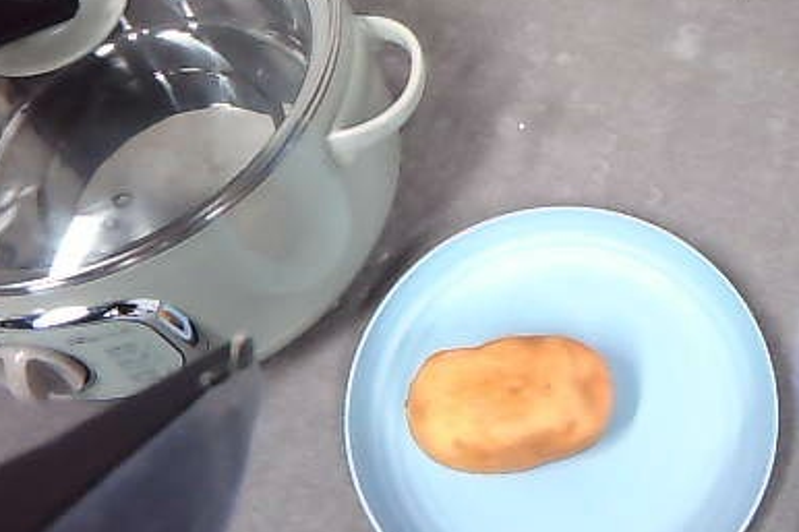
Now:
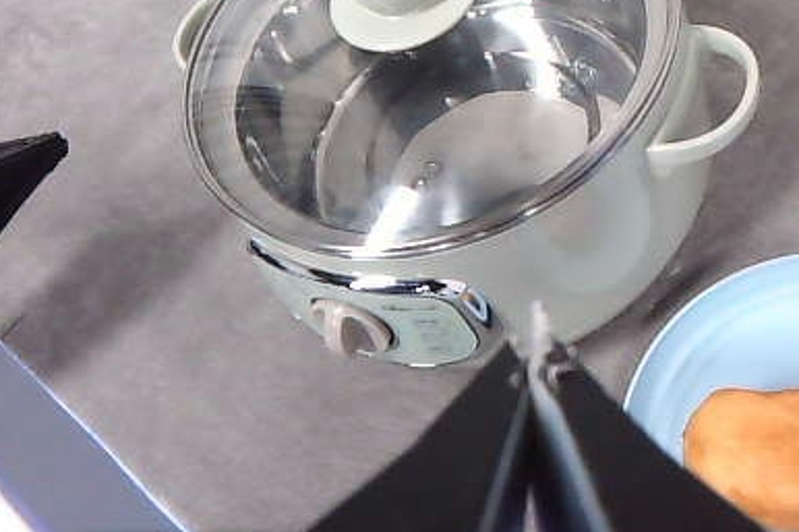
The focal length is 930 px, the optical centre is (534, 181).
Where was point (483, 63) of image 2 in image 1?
[156, 84]
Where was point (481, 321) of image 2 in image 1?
[185, 340]
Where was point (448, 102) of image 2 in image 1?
[126, 130]
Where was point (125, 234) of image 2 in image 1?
out of view
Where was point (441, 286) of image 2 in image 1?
[132, 307]
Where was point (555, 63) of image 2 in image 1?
[232, 74]
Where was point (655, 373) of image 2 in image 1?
[375, 355]
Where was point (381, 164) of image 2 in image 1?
[56, 199]
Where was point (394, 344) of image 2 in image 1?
[91, 380]
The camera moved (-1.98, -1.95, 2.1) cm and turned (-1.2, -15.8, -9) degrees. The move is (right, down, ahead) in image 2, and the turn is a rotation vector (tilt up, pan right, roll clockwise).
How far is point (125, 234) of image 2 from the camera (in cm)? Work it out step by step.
In image 1: out of view, so can't triangulate
Depth by eye ≈ 59.9 cm
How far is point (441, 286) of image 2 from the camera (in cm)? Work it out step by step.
In image 1: (132, 307)
Lens distortion: small
With the camera's turn undone = (132, 307) rotated by (1.2, 15.8, 9) degrees = (398, 238)
Disparity in y = 238 − 286 = -48 px
Pixels from centre = 238 − 181 = 57 px
Depth = (focal length × move down − pixels from centre × move ahead) ÷ disparity = (930 × (-1.95) − 57 × 2.1) ÷ (-48) = (-1813.5 − 119.7) ÷ (-48) = -1933.2 ÷ (-48) = 40.3 cm
